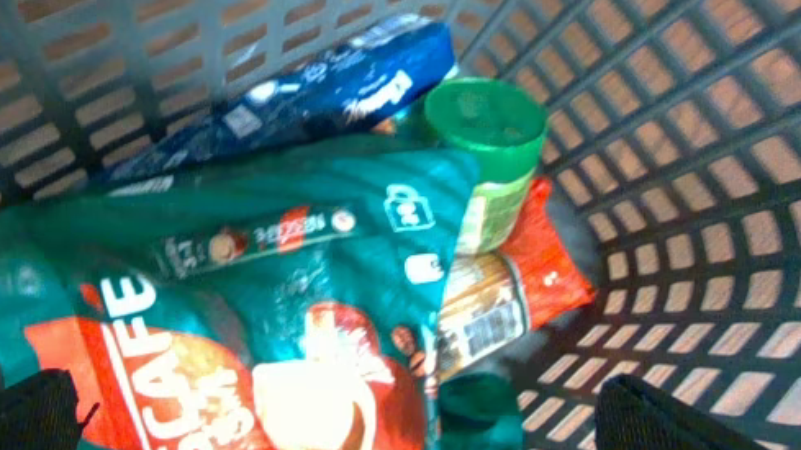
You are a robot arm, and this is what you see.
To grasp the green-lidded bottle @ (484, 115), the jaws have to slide right.
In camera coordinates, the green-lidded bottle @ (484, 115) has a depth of 0.273 meters.
